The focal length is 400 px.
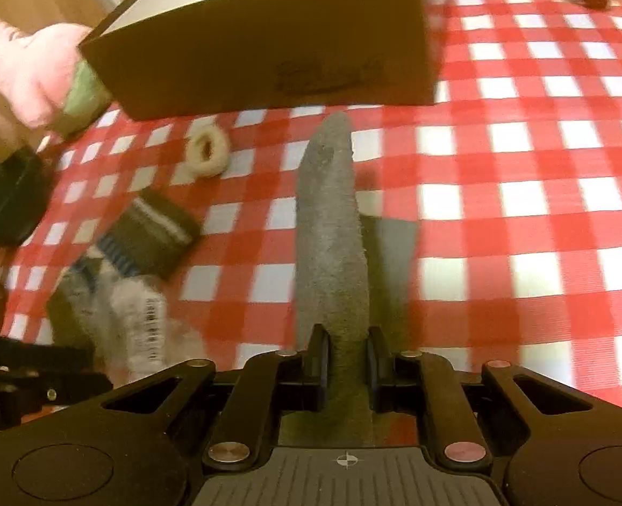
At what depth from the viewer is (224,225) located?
295mm

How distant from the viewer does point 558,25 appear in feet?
0.952

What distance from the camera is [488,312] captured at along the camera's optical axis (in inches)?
7.85

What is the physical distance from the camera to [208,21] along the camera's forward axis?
0.869ft

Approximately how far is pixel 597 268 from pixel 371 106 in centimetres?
20.7

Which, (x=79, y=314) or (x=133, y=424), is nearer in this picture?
(x=133, y=424)

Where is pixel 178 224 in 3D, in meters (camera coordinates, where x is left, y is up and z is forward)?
(0.098, 0.020, 0.285)

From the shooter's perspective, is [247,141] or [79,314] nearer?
[79,314]

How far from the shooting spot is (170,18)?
10.57 inches

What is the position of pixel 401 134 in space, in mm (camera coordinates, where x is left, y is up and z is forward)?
(-66, 87, 282)

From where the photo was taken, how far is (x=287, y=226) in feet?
0.899

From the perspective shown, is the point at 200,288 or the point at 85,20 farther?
the point at 85,20

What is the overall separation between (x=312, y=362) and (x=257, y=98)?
28.8 centimetres

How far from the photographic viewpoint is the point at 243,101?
0.344 meters

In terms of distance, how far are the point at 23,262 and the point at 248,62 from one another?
32.6 cm

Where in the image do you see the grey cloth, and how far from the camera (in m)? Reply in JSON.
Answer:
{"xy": [331, 244], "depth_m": 0.141}

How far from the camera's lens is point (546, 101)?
25.4 centimetres

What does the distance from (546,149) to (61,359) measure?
1.148 ft
